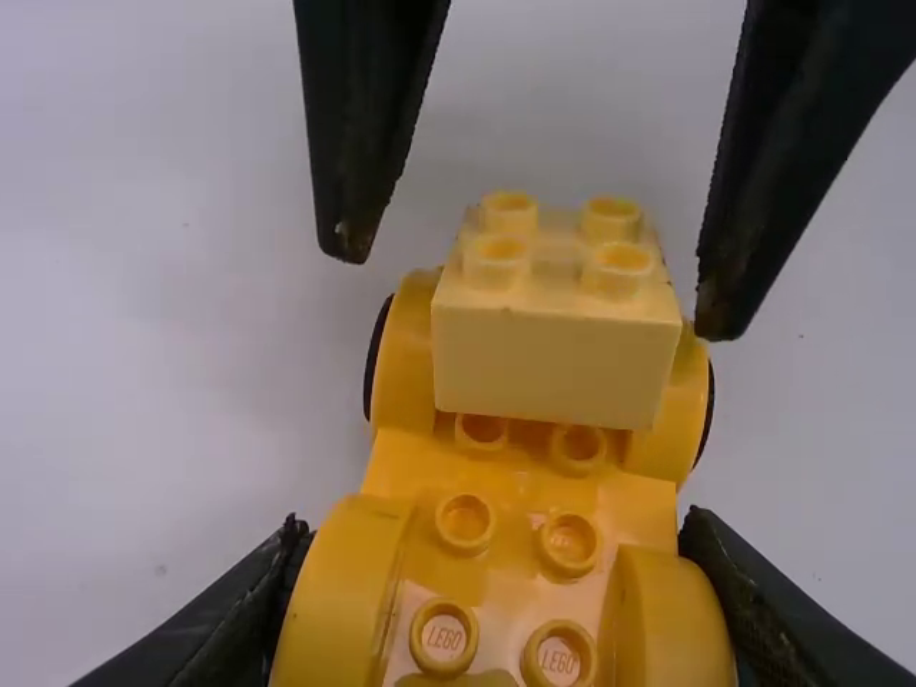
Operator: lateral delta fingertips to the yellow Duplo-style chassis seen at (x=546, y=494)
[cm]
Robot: Right by 1.2cm
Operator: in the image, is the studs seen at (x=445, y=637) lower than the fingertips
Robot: Yes
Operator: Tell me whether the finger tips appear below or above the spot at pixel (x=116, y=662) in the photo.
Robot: Above
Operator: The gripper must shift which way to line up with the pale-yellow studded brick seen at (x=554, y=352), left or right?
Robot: Right
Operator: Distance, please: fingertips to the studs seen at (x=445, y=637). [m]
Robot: 0.019m
